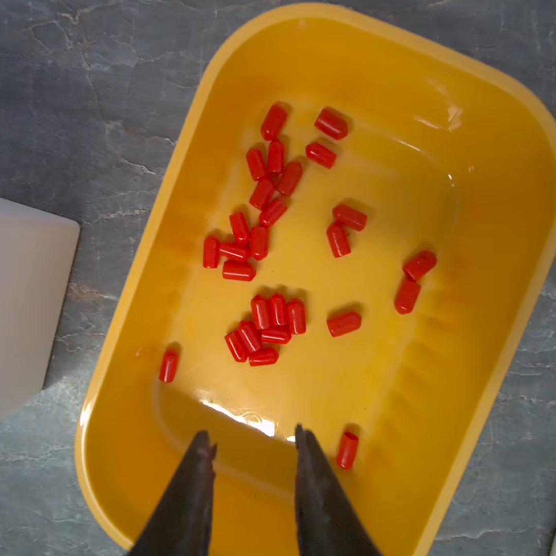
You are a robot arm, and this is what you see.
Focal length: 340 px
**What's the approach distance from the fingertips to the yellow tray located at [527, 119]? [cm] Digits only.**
9.6

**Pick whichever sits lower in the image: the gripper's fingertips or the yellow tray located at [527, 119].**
the gripper's fingertips

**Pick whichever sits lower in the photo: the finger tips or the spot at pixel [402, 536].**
the spot at pixel [402, 536]

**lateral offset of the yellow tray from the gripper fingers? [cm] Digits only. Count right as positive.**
11.8

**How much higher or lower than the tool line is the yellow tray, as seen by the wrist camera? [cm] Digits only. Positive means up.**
7.2

